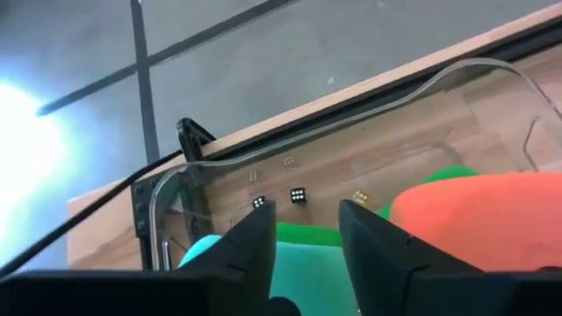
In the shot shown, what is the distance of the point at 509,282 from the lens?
0.036 meters

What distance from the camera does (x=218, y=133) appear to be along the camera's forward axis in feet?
4.359

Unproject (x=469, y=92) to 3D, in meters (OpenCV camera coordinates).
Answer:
(0.178, -0.065, 0.270)

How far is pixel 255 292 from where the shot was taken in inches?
2.61

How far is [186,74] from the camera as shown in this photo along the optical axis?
4.873 ft

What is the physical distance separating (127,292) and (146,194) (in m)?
0.295

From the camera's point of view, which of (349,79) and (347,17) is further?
(347,17)

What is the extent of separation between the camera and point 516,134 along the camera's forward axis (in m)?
0.249

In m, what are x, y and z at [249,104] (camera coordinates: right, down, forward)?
(-0.157, -0.264, 1.328)

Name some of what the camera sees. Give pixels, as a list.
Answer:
- glossy clear plastic tray (492, 74)

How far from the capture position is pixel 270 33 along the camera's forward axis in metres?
1.414

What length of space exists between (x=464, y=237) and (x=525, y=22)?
276mm

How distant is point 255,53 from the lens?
1.402m

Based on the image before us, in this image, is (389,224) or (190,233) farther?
(190,233)

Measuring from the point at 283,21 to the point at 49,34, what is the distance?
1.704m

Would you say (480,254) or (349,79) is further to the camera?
(349,79)

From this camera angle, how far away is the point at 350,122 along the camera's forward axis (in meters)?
0.289

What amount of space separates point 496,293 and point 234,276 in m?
0.042
